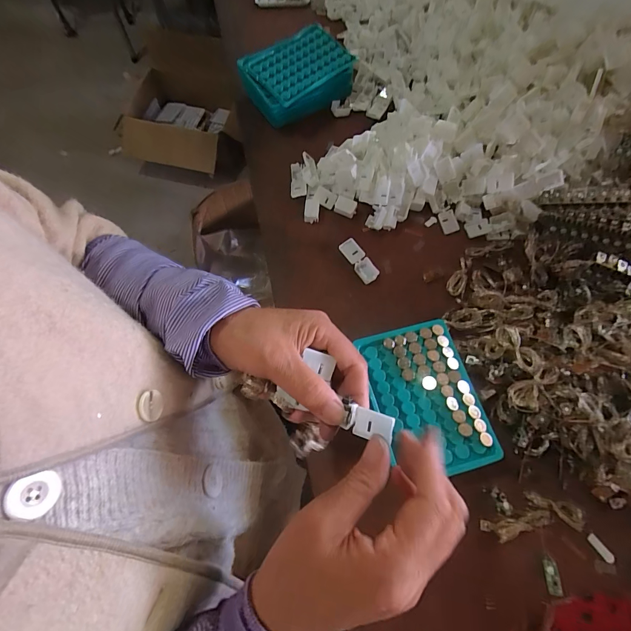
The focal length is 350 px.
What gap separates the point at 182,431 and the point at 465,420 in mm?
244

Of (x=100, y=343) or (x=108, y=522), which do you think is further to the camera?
(x=100, y=343)

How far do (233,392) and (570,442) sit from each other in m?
0.329

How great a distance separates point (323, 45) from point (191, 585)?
0.609 metres

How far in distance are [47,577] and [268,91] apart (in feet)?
1.704

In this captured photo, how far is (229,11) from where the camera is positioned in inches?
28.68

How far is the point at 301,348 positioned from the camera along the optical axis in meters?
0.258

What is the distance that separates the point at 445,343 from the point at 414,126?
27.1cm

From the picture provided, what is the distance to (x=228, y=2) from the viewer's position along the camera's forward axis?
71.8 centimetres

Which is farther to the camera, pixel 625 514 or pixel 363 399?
pixel 625 514

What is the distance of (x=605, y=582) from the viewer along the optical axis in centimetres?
29.5

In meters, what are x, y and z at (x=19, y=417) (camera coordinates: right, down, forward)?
(-0.152, 0.053, 0.175)

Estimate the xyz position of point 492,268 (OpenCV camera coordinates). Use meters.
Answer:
(0.202, -0.054, 0.400)

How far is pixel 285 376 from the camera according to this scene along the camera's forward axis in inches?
9.57

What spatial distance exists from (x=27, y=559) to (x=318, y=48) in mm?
590

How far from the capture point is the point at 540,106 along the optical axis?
1.365 ft

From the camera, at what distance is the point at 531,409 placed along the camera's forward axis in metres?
0.313

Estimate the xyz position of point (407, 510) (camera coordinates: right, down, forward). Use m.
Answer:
(0.051, 0.109, 0.196)

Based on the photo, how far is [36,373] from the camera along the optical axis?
187 mm

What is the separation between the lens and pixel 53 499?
187mm

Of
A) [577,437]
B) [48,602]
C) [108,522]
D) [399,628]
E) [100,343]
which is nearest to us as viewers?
[48,602]

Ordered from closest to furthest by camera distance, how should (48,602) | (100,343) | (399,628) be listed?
(48,602)
(100,343)
(399,628)
